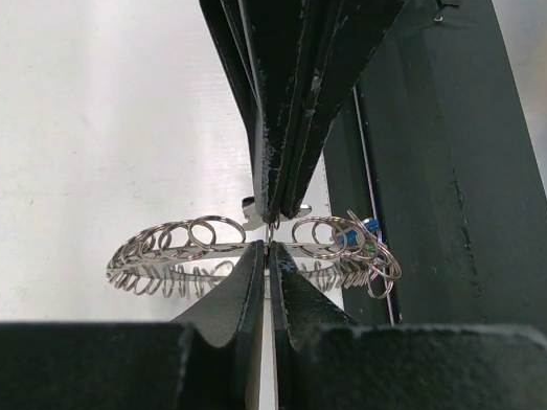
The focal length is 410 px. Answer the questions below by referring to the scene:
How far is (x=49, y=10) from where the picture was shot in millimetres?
350

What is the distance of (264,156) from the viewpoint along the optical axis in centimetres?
11.8

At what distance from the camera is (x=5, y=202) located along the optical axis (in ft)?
0.999

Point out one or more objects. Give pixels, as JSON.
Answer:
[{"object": "keyring", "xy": [175, 250]}]

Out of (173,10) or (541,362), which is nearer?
(541,362)

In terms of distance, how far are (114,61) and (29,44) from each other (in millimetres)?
75

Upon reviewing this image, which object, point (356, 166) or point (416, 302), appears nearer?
point (416, 302)

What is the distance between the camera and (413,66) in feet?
1.115

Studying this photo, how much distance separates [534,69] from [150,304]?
361 millimetres

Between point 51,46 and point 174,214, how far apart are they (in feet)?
0.602

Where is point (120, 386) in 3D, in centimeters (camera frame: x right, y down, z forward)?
(-1.2, 1.4, 3.1)

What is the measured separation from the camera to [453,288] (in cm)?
29.4

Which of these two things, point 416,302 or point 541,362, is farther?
point 416,302

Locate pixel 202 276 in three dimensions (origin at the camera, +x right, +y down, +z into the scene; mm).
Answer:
(-50, 50, 287)

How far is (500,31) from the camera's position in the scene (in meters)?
0.349

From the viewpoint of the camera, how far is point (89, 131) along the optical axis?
0.322m

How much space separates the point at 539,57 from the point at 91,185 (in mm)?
381

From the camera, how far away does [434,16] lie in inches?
13.81
